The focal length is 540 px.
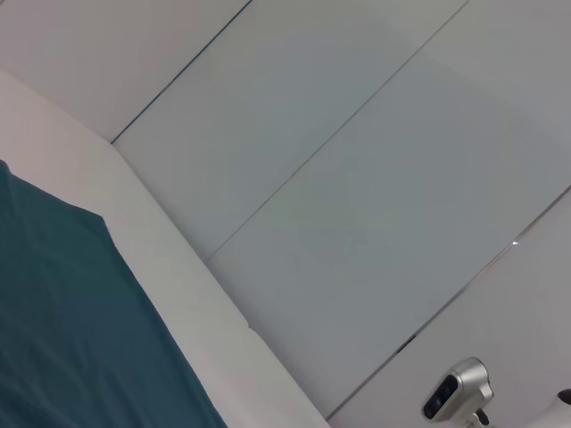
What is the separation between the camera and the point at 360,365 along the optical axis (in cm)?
92.3

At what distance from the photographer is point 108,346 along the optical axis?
1.666ft

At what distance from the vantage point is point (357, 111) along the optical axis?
106.3 cm

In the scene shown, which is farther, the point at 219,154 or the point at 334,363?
the point at 219,154

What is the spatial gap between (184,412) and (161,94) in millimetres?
880

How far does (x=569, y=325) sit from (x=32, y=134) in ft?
2.830

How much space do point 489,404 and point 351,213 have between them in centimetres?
38.7

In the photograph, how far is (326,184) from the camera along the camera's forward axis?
3.424 ft

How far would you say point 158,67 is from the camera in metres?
1.193

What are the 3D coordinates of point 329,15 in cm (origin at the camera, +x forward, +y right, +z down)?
(114.0, 10.4, -42.2)

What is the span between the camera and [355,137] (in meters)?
1.048

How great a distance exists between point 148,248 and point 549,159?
2.186 ft

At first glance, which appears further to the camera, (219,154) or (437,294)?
(219,154)

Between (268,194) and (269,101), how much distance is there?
20.7cm

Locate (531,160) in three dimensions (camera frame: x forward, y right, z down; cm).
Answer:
(91.3, 41.8, -9.6)

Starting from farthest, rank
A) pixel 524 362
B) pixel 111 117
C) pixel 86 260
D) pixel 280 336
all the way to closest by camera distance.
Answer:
pixel 111 117
pixel 280 336
pixel 524 362
pixel 86 260

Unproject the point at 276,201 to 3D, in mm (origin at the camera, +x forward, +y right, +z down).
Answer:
(1074, -7, -31)

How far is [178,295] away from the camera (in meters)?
0.792

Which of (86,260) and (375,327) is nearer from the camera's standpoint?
(86,260)

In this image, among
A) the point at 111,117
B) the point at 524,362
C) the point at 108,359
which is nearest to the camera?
the point at 108,359

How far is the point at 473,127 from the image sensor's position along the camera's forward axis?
967 millimetres

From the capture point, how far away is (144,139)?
4.059 feet

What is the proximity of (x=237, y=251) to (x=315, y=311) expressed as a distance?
20.4cm
